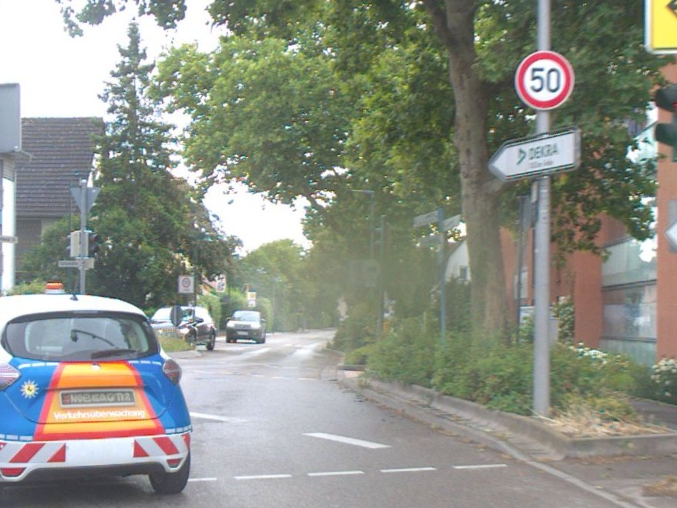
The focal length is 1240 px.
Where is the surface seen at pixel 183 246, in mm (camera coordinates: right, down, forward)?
(-8340, -388, 66123)

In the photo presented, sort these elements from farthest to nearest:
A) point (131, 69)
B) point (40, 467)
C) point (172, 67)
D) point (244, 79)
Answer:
point (131, 69) > point (172, 67) > point (244, 79) > point (40, 467)

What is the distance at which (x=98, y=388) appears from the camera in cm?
873

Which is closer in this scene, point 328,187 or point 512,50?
point 512,50

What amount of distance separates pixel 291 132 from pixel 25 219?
27.8 metres

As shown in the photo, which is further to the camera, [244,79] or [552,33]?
[244,79]

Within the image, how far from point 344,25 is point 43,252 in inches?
1763

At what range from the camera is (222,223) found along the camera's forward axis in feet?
221

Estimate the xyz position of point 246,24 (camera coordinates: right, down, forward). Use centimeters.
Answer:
(-152, -357, 2039)

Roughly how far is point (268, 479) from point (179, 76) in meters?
39.5

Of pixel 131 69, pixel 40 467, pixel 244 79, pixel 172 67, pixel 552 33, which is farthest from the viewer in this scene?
pixel 131 69

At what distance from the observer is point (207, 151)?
45.9 metres

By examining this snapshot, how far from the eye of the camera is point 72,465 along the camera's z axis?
8547 millimetres

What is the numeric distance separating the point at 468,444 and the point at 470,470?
192cm

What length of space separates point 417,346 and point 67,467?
10487 millimetres

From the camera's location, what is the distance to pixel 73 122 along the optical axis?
70345 mm

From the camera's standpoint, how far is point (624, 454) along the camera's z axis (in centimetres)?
1149

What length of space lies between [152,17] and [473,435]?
773 centimetres

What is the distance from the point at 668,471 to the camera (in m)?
10.1

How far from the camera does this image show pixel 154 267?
6192 cm

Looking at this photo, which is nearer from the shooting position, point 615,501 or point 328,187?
point 615,501

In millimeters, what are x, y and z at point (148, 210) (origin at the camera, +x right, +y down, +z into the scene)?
(-10292, -2211, 66503)

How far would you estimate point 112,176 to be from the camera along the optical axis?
65764mm
